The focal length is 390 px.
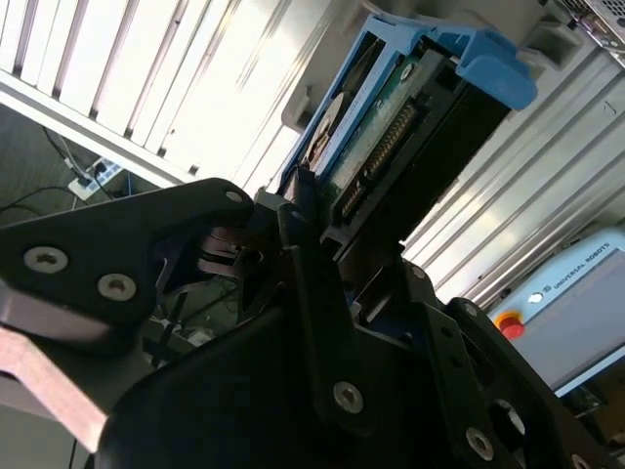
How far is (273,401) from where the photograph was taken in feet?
0.217

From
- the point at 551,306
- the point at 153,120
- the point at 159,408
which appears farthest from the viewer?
the point at 551,306

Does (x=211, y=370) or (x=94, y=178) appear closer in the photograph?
(x=211, y=370)

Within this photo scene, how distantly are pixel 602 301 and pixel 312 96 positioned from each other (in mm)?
466

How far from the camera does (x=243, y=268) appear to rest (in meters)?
0.108

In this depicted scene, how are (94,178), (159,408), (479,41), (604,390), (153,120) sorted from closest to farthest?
(159,408)
(479,41)
(153,120)
(94,178)
(604,390)

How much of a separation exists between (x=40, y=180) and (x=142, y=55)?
1282 millimetres

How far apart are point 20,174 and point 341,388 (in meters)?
1.693

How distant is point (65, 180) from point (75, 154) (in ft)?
0.398

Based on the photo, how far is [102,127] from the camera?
1.402 ft

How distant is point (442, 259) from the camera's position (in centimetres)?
52.1

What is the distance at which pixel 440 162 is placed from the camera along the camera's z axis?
111mm

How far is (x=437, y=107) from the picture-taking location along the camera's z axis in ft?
0.347

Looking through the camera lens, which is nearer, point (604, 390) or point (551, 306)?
point (551, 306)

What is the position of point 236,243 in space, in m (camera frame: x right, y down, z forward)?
(-0.020, 0.003, 0.108)

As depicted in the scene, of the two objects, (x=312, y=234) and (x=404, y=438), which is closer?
(x=404, y=438)

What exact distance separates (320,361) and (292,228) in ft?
0.155

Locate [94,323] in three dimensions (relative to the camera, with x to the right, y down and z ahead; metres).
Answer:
(-0.035, 0.015, 0.062)

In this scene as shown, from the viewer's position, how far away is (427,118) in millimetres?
107

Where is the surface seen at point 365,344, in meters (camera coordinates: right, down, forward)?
(0.013, 0.026, 0.088)

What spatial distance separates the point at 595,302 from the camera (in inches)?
20.19

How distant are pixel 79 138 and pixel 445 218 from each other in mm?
443

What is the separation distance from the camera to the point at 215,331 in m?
1.773
